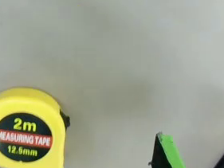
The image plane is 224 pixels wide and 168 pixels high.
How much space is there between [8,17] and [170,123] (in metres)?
0.144

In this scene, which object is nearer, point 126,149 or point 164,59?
point 164,59

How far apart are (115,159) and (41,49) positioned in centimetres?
10.5

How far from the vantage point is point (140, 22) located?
19.3cm

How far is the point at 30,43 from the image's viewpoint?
18.4 cm

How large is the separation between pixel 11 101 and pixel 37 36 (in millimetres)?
46

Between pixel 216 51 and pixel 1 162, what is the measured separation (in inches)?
6.90

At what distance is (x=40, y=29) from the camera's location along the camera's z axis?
0.598 feet

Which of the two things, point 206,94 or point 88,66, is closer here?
point 88,66

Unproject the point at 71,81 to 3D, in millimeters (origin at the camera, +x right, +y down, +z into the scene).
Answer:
(-28, -2, 198)

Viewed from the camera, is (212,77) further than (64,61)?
Yes

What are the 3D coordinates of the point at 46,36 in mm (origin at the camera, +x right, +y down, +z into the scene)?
(-43, -31, 185)

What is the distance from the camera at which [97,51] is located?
194 millimetres

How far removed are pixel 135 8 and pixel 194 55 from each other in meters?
0.057

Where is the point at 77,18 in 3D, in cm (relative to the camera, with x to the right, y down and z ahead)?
(-2.2, -4.3, 18.4)

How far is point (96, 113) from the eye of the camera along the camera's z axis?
8.26 inches

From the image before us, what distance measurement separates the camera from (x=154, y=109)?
21.7 centimetres

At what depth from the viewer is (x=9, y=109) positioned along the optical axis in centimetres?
17.5

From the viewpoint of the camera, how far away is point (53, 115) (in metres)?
0.183

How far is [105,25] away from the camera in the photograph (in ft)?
0.621

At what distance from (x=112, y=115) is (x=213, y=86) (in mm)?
82
